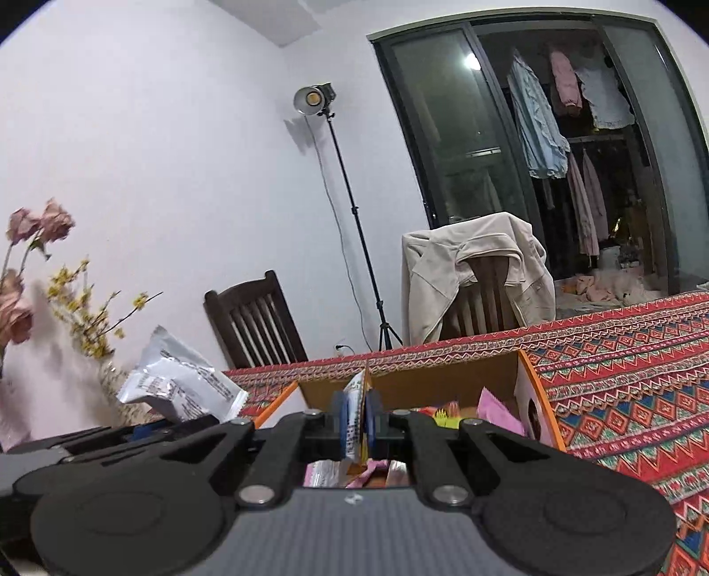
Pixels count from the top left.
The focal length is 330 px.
Operator: Estimate the true distance between point [223, 128] and point [457, 333].
Robot: 1265 millimetres.
Operator: If I'm looking through this camera, how far away is point [223, 128]?
Robot: 1123 millimetres.
Operator: Point [472, 453] to point [417, 292], how far?
Robot: 1114 millimetres.
Operator: How far away does point [457, 333] sit from the point where this was shot?
Robot: 1205 millimetres.
Operator: Estimate the camera's range to point [280, 516].
Robot: 49 millimetres.
